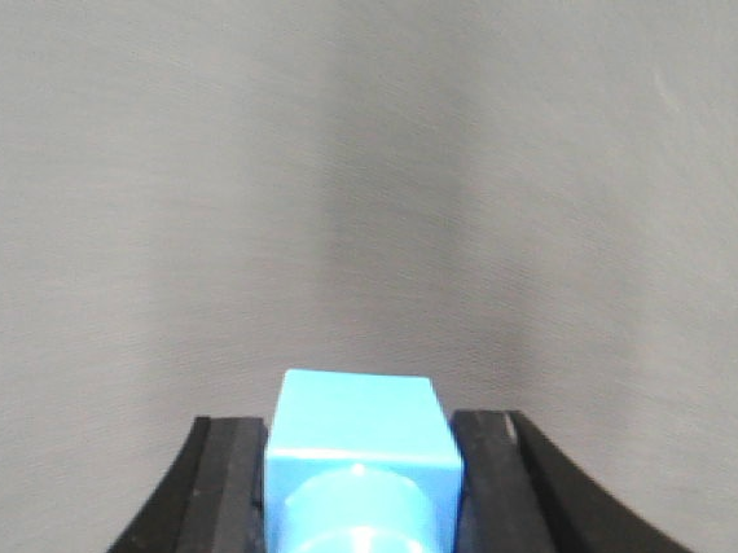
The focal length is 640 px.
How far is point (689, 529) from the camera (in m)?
0.234
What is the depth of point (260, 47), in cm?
24.9
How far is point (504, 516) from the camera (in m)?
0.086
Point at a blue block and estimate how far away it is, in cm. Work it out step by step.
Position in the image: (363, 465)
Endpoints: (265, 493), (458, 497)
Size in pixels = √((458 − 265)² + (497 − 493)²) = 193 px
Actual size ≈ 2.8 cm
Depth = focal length × actual size / size in pixels = 640 × 2.8 / 193 = 9.3 cm
